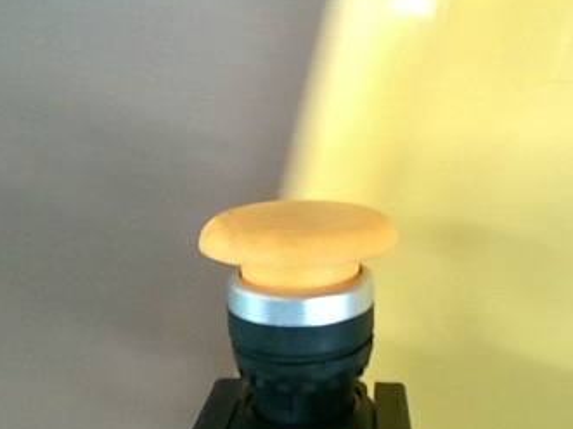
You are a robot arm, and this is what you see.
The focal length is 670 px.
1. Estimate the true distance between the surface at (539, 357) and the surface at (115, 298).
roughly 15.1 cm
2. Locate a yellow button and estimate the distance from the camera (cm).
(298, 255), 12.6 cm
